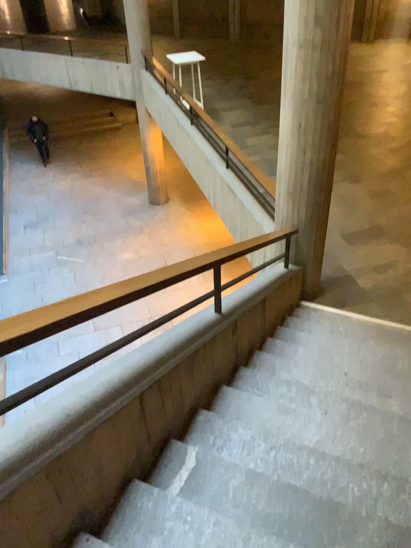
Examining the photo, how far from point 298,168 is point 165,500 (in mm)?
3298

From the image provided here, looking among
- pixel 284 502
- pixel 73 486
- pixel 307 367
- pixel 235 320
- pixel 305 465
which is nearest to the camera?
pixel 73 486

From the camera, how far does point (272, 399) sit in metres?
3.00

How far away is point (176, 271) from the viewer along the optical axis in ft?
7.79

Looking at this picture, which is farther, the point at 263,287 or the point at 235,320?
the point at 263,287

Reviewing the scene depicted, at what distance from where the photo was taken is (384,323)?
480 cm

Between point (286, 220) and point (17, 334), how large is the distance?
3.67 m

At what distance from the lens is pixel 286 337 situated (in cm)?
417

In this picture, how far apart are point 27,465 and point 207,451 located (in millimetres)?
1119

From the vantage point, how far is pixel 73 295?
5.57 ft

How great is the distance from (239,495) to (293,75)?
10.7 ft

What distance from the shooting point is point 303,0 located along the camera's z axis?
12.1ft

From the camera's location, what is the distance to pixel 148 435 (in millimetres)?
2246

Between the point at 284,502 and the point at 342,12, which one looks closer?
the point at 284,502

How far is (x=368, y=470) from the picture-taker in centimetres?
245

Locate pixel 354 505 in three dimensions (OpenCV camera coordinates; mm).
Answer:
(651, 1011, 2185)

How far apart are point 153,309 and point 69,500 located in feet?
2.79

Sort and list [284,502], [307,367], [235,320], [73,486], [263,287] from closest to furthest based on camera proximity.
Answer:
[73,486] < [284,502] < [235,320] < [307,367] < [263,287]

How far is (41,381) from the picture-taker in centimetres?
165

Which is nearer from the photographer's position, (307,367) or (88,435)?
(88,435)

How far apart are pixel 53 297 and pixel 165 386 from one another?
0.85 m

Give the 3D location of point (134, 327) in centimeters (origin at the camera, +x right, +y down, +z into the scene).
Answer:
(-30, 23, 213)

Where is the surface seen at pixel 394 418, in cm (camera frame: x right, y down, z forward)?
(113, 87, 299)
